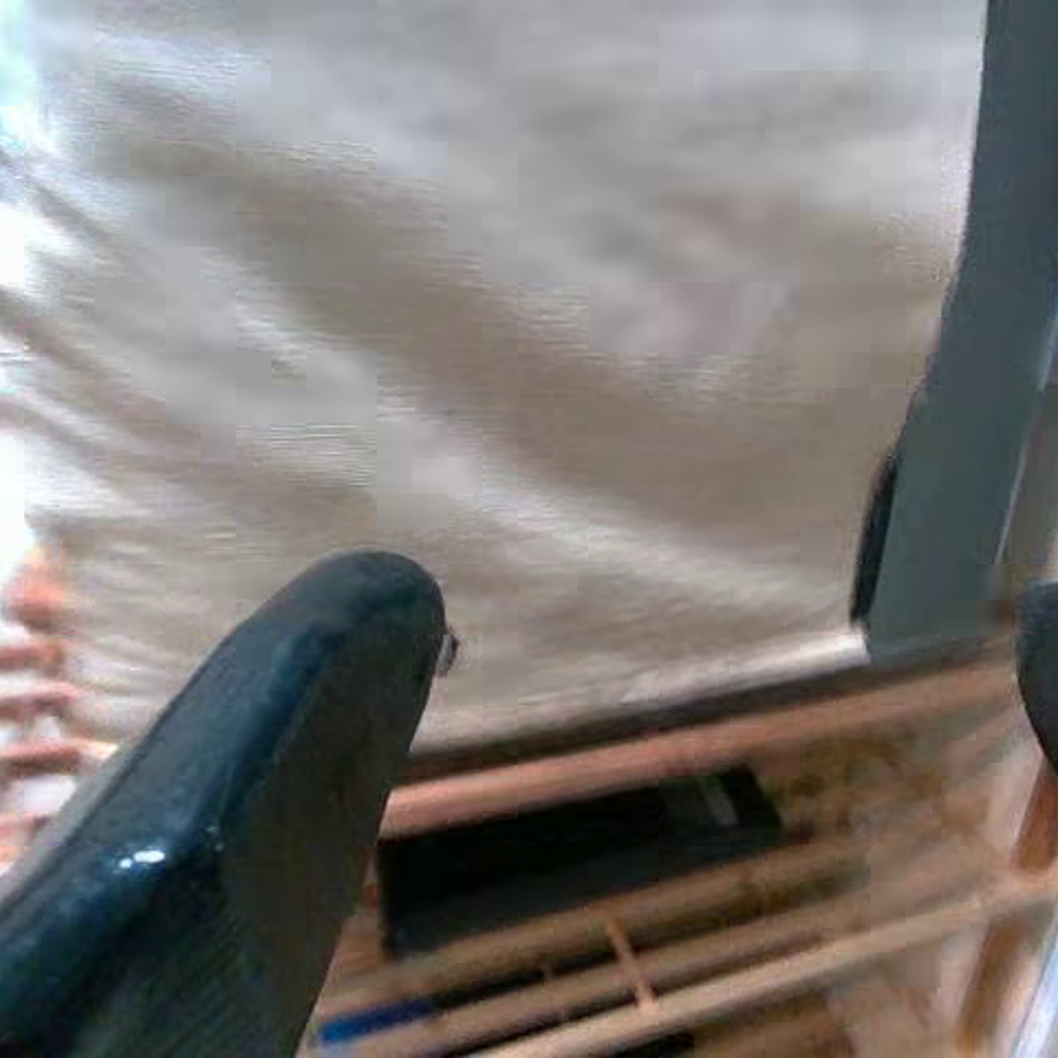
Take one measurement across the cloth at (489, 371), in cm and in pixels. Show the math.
True size ≈ 32.3 cm
Endpoints: (20, 371), (922, 371)
Apparent size = 922 − 20 = 902 px
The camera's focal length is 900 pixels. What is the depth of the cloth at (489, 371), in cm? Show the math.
Depth = focal length × true size ÷ apparent size = 900 × 32.3 ÷ 902 = 32.2 cm
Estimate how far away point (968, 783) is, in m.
0.644
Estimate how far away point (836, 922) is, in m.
0.572
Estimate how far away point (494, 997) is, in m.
0.485
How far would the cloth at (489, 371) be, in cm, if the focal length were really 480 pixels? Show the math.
Depth = focal length × true size ÷ apparent size = 480 × 32.3 ÷ 902 = 17.2 cm
